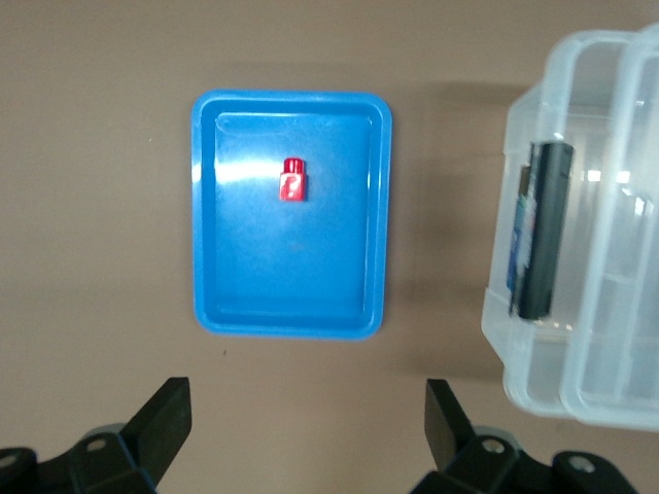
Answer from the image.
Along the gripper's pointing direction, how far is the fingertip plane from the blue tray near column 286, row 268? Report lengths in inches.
16.4 inches ahead.

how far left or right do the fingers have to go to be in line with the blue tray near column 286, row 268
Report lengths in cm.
5.7 centimeters to the left, more or less.

